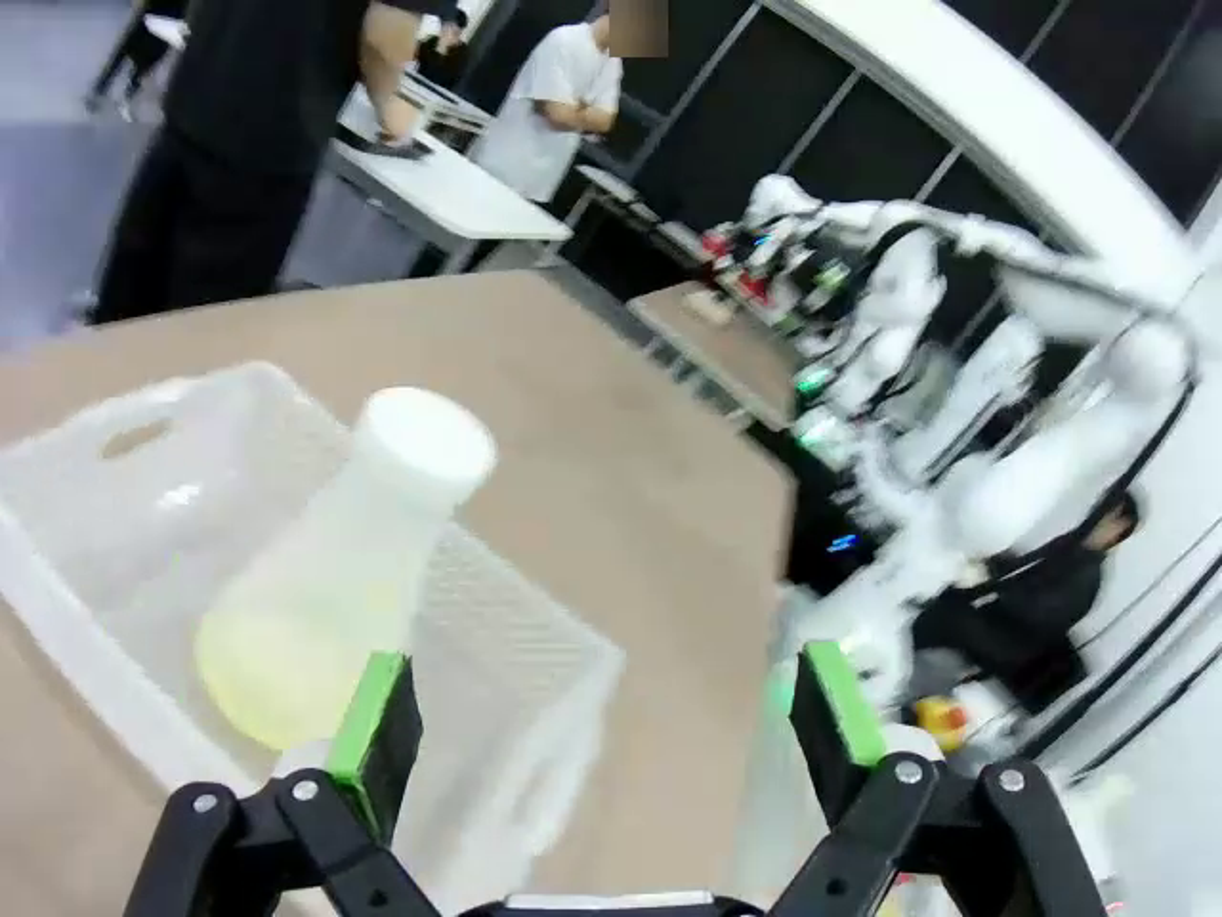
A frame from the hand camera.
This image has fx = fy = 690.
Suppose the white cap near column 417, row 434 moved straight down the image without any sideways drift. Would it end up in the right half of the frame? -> no
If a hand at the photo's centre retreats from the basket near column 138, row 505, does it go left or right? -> right
